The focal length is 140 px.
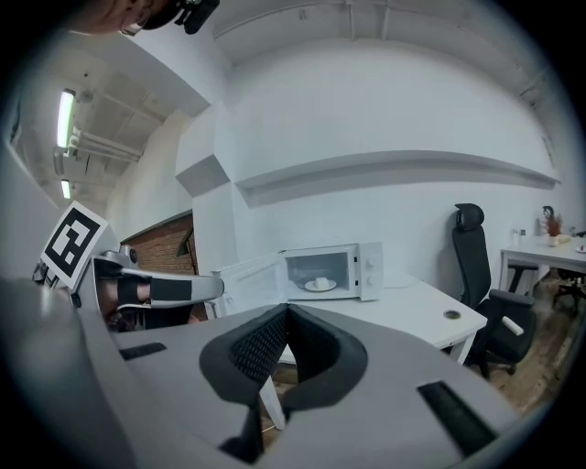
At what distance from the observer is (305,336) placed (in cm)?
8.1

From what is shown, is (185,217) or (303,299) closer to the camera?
(303,299)

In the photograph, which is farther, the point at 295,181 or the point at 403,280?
the point at 295,181

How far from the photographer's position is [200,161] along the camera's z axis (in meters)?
0.689

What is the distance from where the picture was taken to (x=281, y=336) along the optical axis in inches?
3.58

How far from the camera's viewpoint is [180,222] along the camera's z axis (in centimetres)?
116.7

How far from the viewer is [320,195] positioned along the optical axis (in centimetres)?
84.2

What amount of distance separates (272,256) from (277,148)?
637 mm

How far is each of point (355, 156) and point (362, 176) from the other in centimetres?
15.6

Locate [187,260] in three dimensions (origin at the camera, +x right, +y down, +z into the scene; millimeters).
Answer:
(-1022, 259, 1152)

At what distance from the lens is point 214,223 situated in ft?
2.746

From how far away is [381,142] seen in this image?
1.980 feet

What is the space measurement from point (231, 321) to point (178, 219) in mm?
1590

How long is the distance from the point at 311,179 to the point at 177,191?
119.1 cm

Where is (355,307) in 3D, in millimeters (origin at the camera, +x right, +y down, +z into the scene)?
(255, 294, 490)

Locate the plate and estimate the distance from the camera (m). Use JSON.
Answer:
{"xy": [311, 286], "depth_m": 0.631}

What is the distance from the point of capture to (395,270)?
72.9 centimetres

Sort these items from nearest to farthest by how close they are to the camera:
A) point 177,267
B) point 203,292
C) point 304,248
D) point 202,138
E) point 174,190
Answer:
point 203,292
point 304,248
point 202,138
point 174,190
point 177,267
